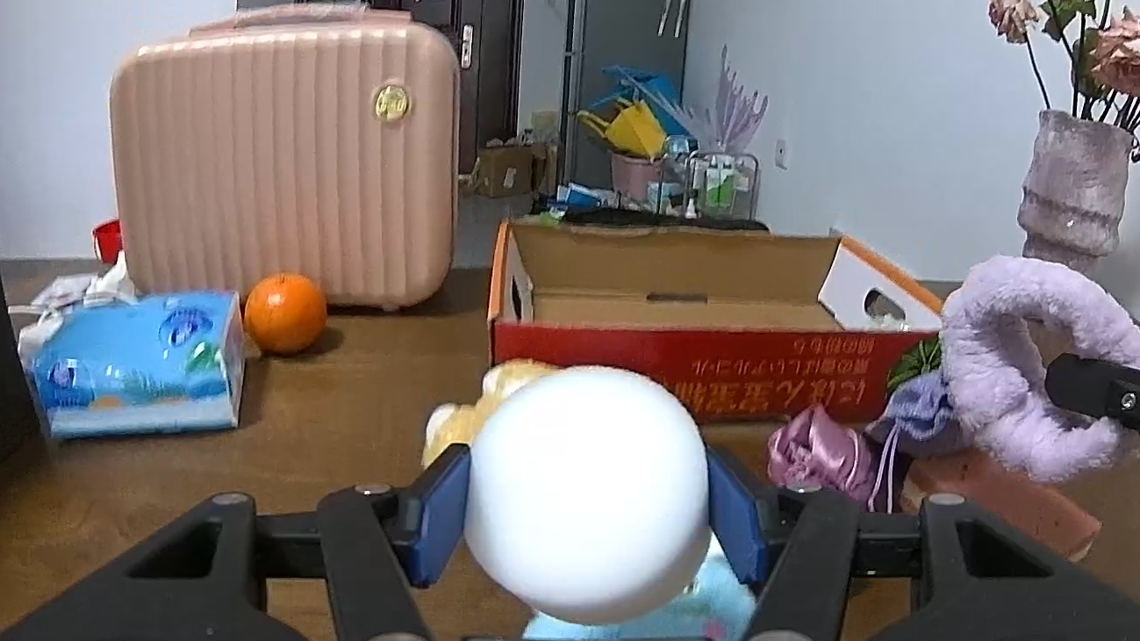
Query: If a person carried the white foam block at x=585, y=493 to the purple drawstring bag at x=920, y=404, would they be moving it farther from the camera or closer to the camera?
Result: farther
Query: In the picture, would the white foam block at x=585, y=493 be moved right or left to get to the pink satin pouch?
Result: right
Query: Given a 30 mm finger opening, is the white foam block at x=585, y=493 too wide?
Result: Yes
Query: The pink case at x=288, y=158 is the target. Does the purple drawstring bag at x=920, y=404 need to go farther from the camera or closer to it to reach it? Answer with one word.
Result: farther
